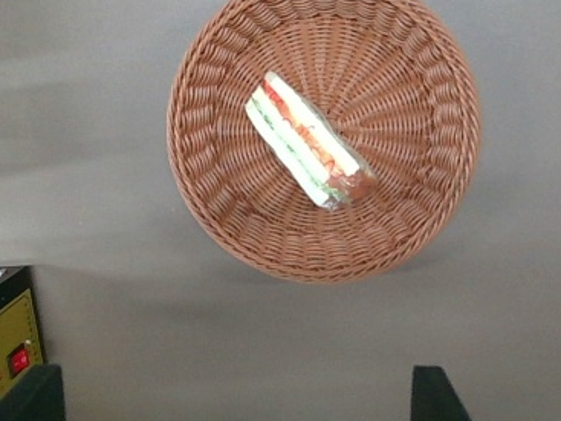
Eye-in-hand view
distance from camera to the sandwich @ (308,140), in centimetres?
~50.9 cm.
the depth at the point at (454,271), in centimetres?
~62.8 cm.
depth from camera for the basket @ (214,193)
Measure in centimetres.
~59.9 cm.
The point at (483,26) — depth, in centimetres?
~56.8 cm.
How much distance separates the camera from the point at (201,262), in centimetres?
~64.6 cm.
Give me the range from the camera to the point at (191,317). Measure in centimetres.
~66.2 cm.
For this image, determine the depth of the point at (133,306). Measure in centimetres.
~66.4 cm.
